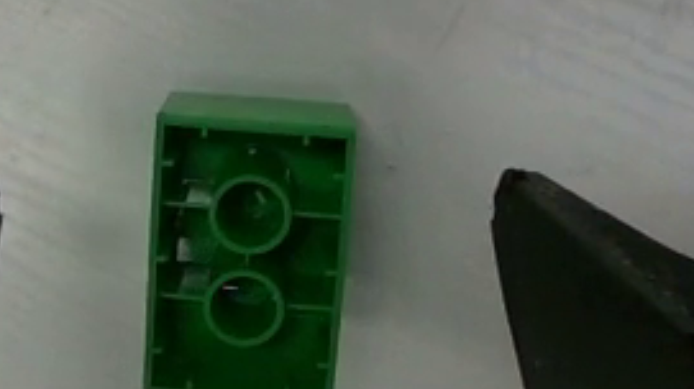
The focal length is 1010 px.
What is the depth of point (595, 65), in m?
0.175
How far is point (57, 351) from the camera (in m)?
0.189
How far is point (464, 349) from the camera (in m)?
0.185
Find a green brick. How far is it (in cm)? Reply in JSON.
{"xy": [252, 172], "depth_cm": 15.8}
